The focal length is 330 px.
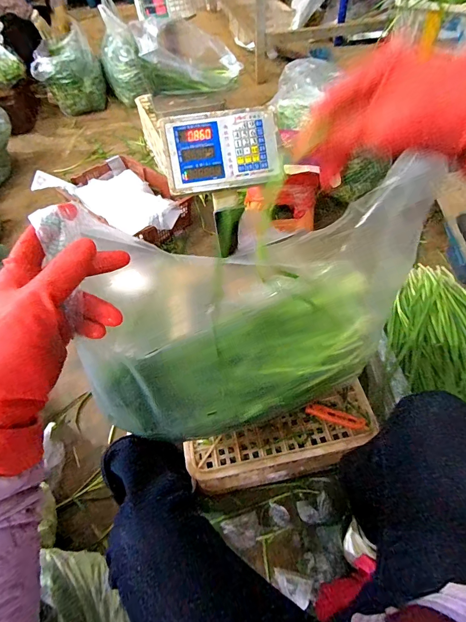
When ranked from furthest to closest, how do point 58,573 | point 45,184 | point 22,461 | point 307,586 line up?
point 45,184 > point 307,586 > point 58,573 > point 22,461

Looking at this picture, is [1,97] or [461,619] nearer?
[461,619]

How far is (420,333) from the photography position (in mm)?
710

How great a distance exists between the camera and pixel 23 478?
21.5 centimetres

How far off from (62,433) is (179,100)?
4.394 feet

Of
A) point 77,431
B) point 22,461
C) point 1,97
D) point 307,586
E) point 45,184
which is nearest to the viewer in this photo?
point 22,461

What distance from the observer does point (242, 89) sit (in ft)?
6.407

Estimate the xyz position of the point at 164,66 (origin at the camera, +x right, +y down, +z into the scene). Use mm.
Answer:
(-253, -901, 1225)

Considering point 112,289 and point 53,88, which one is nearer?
point 112,289

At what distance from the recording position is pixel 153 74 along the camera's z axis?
128.6 centimetres

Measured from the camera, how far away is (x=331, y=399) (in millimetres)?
707

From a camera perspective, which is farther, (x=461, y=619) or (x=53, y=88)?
(x=53, y=88)

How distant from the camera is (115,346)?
1.013 metres

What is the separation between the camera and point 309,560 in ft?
2.196

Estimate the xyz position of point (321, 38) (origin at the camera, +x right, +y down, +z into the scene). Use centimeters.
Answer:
(52.9, -162.7, 198.4)

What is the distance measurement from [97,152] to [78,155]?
9.5 centimetres

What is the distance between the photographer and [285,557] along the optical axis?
0.678 m

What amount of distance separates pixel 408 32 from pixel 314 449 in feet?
5.163

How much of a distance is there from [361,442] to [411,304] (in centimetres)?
32.7

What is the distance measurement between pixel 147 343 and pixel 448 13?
1565mm

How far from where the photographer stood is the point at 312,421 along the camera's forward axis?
677mm

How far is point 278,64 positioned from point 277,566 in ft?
8.605

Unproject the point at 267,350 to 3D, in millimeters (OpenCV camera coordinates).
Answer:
(62, 69, 588)
